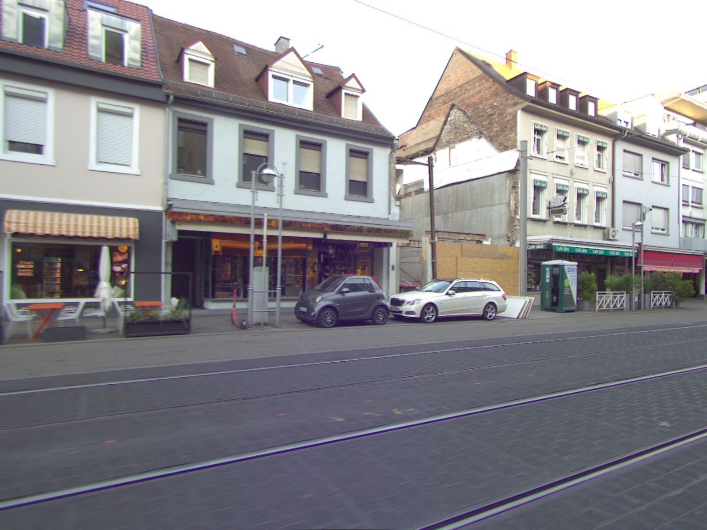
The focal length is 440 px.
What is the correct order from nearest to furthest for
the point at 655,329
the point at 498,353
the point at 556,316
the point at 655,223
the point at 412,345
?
the point at 498,353 → the point at 412,345 → the point at 655,329 → the point at 556,316 → the point at 655,223

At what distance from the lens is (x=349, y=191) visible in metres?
18.6

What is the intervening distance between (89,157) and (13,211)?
8.42ft

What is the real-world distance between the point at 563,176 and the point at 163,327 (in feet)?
77.3

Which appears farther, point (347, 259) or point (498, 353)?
point (347, 259)

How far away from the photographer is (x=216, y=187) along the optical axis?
1547 cm

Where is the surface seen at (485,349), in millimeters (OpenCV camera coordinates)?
(2420, 1493, 8008)

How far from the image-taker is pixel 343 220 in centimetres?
1612

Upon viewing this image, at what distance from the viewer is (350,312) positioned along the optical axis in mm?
13335

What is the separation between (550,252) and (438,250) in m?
8.48

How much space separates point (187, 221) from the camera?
44.0ft

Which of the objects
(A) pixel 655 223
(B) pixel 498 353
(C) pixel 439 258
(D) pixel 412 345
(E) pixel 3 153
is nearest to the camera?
(B) pixel 498 353

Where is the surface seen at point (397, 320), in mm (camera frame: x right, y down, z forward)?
(1402, 1742, 14055)

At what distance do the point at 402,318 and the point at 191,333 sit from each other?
6963 millimetres

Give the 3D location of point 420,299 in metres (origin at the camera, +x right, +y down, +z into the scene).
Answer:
(2.22, 1.12, 14.55)

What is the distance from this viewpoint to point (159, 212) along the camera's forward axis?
1435 cm

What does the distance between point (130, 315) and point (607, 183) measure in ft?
93.9

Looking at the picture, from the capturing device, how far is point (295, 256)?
1725 centimetres

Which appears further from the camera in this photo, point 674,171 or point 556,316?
point 674,171

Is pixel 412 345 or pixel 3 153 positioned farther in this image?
pixel 3 153

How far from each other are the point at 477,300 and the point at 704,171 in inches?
1244

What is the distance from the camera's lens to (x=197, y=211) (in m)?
13.4

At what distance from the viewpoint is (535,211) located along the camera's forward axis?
24.8m
